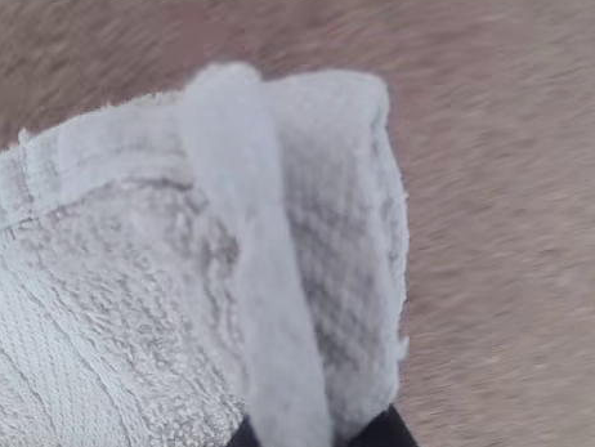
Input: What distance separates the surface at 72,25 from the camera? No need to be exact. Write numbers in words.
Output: twelve centimetres
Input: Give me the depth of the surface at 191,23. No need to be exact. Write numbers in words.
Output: twelve centimetres
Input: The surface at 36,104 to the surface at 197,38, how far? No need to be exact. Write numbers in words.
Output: four centimetres
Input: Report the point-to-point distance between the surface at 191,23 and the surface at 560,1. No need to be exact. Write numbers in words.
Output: six centimetres
